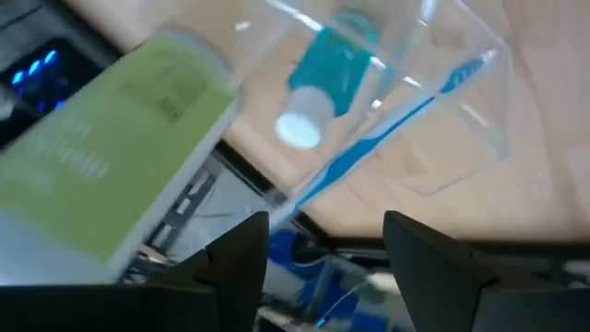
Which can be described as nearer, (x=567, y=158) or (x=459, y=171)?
(x=567, y=158)

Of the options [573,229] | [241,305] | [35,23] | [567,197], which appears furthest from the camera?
[35,23]

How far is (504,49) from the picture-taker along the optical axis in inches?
6.68

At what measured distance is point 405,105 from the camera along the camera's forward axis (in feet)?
0.75

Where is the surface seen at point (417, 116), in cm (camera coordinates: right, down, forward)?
(9.3, -4.1, 23.2)

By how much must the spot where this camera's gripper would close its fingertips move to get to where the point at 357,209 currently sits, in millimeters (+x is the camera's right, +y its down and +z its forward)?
(68, 34, 279)

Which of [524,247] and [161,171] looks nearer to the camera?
[161,171]

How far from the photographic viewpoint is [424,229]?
88mm

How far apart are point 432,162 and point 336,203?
156 mm

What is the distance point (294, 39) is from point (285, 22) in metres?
0.01

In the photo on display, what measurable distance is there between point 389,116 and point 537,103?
95mm

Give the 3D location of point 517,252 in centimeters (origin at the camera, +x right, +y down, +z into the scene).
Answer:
(22.6, 8.5, 30.3)

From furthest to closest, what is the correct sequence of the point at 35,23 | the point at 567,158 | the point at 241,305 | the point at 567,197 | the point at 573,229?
1. the point at 35,23
2. the point at 573,229
3. the point at 567,197
4. the point at 567,158
5. the point at 241,305

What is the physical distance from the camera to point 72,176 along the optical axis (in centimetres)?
17.7

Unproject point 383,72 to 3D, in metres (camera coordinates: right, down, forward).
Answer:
(0.061, -0.068, 0.211)

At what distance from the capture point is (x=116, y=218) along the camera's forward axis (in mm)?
200

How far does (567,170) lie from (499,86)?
95 mm

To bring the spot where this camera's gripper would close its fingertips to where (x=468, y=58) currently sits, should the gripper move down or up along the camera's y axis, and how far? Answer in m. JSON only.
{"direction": "up", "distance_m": 0.087}

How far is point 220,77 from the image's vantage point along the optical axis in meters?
0.27

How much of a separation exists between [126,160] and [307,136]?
0.438ft

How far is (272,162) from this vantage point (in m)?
0.37

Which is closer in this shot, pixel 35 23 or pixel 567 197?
pixel 567 197

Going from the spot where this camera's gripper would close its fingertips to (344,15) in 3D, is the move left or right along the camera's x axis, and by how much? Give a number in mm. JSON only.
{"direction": "right", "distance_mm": 20}

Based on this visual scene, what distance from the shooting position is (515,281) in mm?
59

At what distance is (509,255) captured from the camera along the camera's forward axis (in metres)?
0.31

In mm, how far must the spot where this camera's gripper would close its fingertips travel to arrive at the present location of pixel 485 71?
152

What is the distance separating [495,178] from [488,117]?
0.07 metres
